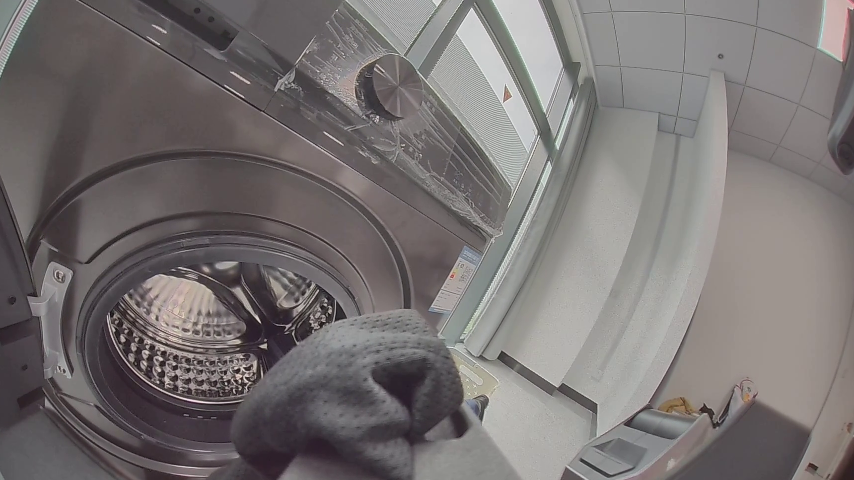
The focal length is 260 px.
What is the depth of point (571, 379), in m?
1.76
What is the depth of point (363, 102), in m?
0.21
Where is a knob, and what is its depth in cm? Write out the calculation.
Position in the image: (391, 86)
Edge pixels: (375, 60), (408, 117)
Size in pixels = sqrt((408 - 375)^2 + (117 - 60)^2) = 66 px
True size ≈ 5.7 cm
Distance = focal length * true size / size in pixels = 260 * 5.7 / 66 = 22.5 cm
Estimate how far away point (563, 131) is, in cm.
211.7
